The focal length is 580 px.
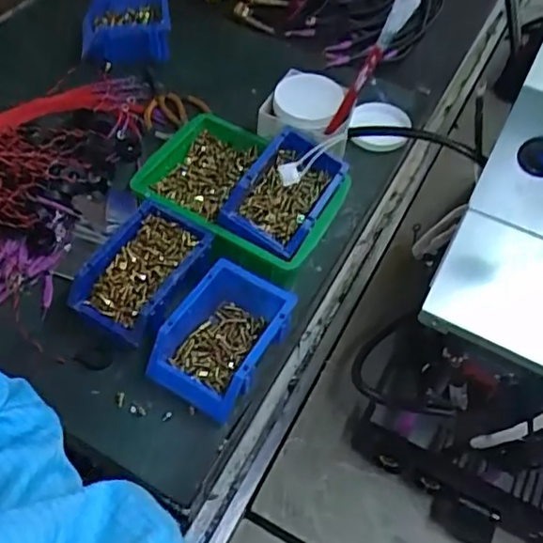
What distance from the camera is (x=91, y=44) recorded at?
96.4cm

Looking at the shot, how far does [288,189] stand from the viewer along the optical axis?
2.503ft

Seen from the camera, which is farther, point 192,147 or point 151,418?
point 192,147

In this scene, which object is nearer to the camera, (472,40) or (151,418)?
(151,418)

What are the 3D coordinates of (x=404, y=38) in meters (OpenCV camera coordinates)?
(0.262, -0.460, 1.134)

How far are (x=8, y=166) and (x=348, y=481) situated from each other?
586 millimetres

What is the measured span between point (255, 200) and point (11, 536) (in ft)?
1.838

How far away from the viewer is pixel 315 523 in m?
0.610

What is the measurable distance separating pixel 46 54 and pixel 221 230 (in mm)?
545

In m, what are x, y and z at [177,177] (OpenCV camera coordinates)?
(-0.130, -0.130, 0.791)

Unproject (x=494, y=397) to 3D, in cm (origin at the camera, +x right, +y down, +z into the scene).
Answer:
(24.1, 13.7, 62.4)

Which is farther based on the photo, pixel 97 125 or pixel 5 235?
pixel 97 125

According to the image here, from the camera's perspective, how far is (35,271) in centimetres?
73.7

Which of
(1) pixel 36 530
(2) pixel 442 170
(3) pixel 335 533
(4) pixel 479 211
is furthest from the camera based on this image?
(2) pixel 442 170

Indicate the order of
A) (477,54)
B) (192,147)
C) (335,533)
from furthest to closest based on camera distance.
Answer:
(477,54)
(192,147)
(335,533)

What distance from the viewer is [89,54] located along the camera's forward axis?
0.962 meters

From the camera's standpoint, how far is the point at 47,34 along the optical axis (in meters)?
0.993

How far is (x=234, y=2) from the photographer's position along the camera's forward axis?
1.082 meters

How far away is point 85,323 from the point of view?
0.674 metres

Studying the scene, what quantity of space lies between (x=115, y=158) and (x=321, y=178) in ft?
0.988

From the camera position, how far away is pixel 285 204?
0.755m

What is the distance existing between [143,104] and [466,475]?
710mm

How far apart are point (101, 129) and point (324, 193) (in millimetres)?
369
